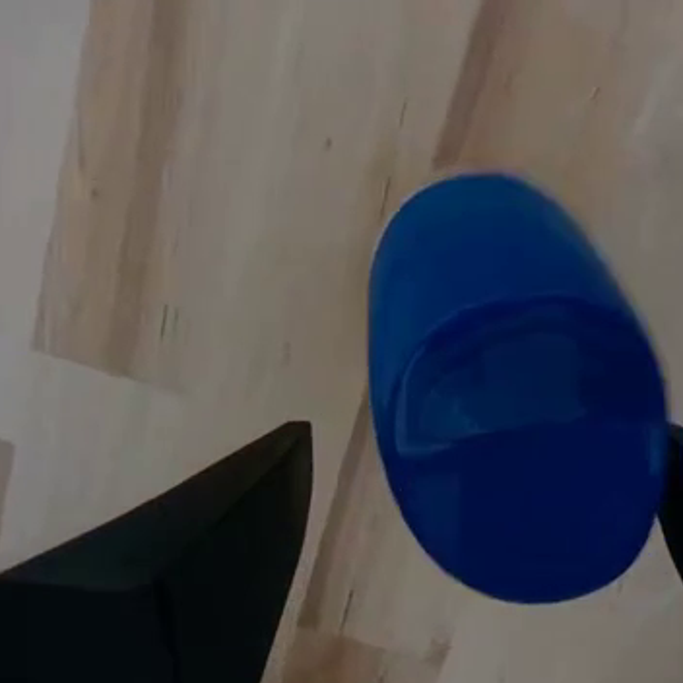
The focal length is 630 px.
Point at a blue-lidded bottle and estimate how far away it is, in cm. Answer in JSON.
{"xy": [519, 408], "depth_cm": 8.1}
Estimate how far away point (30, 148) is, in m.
0.163
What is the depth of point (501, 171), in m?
0.161
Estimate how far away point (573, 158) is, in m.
0.160
